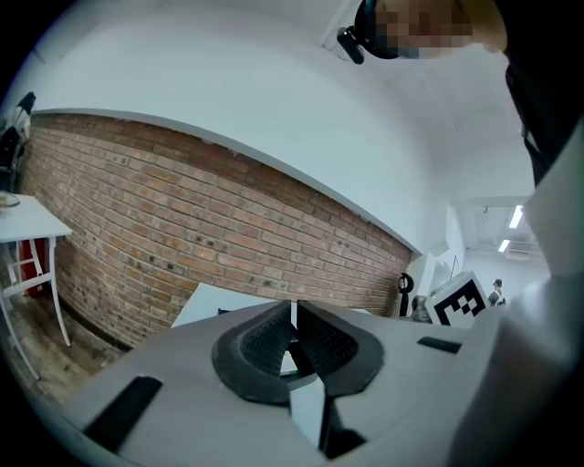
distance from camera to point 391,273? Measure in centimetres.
116.7 centimetres

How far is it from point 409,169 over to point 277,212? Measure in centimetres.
131.9 centimetres

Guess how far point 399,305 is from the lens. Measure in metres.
1.260 metres

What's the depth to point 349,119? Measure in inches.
27.8 inches

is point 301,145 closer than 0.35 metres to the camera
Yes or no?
no

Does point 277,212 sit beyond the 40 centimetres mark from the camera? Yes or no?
yes

